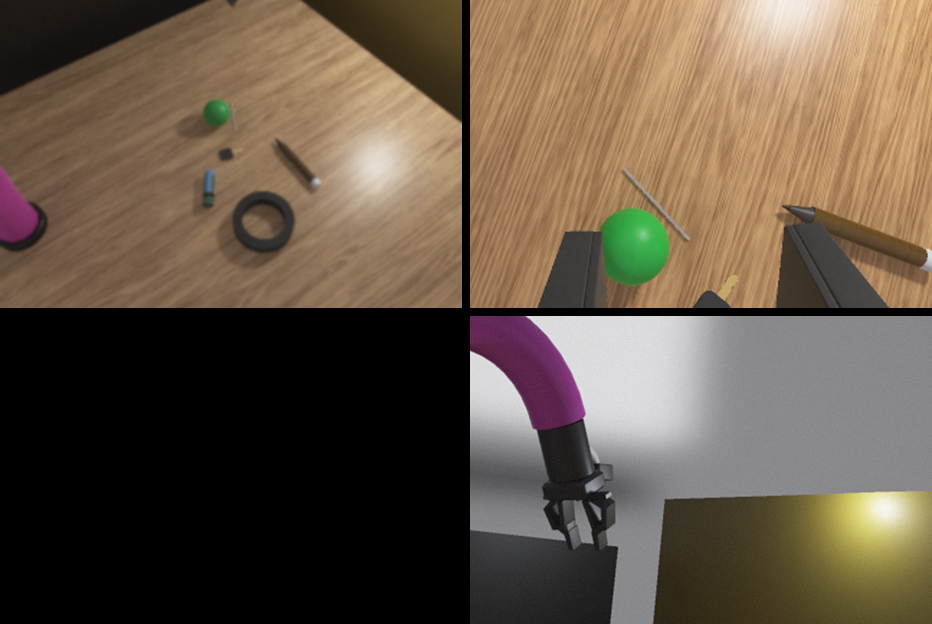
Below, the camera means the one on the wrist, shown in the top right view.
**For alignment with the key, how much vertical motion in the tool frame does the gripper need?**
About 0.216 m down.

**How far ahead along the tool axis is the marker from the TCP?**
Still 0.222 m.

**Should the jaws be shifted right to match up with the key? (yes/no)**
Yes

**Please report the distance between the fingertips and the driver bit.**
roughly 0.283 m

